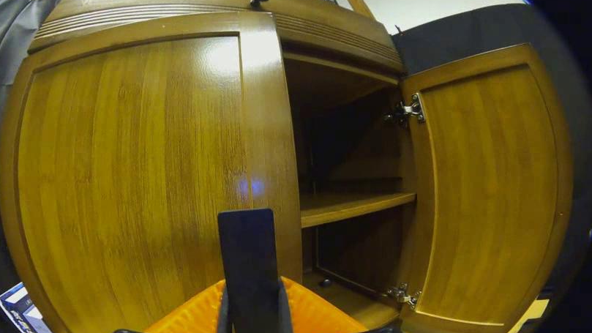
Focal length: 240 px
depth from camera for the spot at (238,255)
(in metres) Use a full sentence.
From the viewpoint of this photo, the spot at (238,255) is 0.114 m away.
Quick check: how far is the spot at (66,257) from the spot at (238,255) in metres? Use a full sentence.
Measured point to point, the spot at (66,257) and the spot at (238,255) are 0.150 m apart.
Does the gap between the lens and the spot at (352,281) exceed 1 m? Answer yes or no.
No
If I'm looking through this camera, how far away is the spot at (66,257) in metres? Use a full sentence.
In this image, the depth of the spot at (66,257) is roughly 0.102 m.
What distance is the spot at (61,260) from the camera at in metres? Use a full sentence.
The spot at (61,260) sits 0.099 m from the camera.
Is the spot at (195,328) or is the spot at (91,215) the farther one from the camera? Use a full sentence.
For the spot at (195,328) versus the spot at (91,215), the deeper object is the spot at (91,215).
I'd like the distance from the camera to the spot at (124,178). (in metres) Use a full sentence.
The spot at (124,178) sits 0.131 m from the camera.
